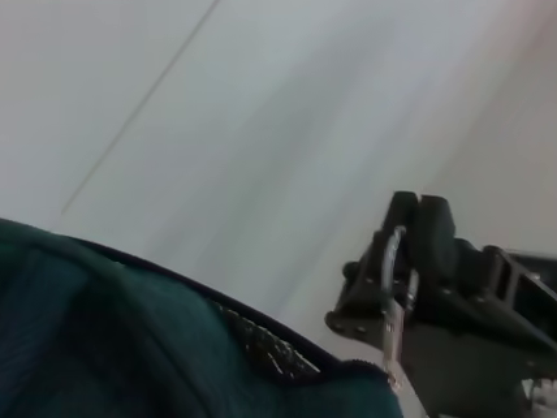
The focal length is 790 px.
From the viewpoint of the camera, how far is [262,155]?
0.909 metres

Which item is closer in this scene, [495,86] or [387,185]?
[387,185]

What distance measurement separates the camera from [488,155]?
1.702 meters

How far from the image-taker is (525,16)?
1.501m

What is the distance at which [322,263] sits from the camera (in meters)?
1.338

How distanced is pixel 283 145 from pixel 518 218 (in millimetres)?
882

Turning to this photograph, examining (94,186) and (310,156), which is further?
(310,156)

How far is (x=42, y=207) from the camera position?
62.9 cm

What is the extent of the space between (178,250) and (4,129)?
1.145 feet

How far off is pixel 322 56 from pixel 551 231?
0.941 meters

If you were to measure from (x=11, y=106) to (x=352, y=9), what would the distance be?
467 mm

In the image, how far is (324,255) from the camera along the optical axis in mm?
1328

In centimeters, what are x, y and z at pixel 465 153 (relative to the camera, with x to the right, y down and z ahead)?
(39.0, -11.8, 170.6)

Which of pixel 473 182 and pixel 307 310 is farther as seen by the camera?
pixel 473 182

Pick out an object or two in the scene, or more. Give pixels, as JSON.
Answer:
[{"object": "bag fabric", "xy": [47, 388]}]

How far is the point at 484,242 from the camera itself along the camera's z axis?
1.672 meters

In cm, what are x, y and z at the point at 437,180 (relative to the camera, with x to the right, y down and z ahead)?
(33.2, -6.0, 169.6)

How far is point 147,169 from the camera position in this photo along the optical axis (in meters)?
0.725
